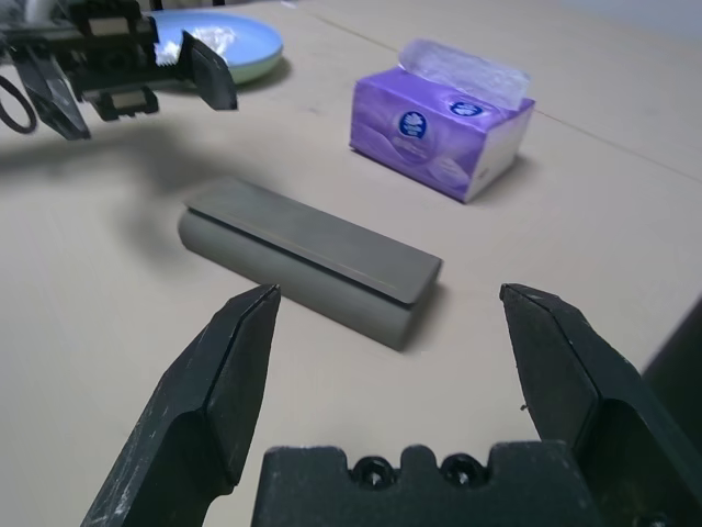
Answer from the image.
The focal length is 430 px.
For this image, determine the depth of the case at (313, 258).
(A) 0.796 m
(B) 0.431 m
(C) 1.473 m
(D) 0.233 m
(D)
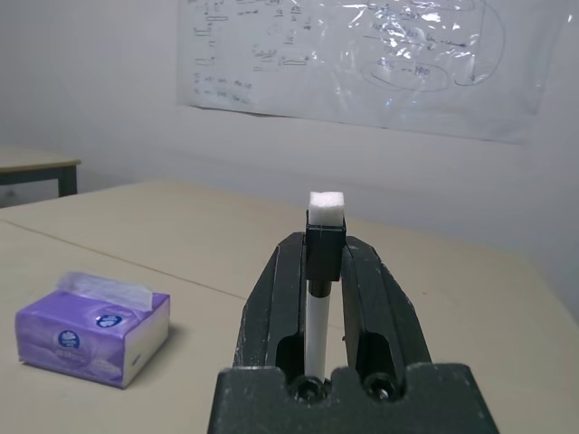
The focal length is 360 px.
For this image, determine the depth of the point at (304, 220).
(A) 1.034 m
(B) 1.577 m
(A)
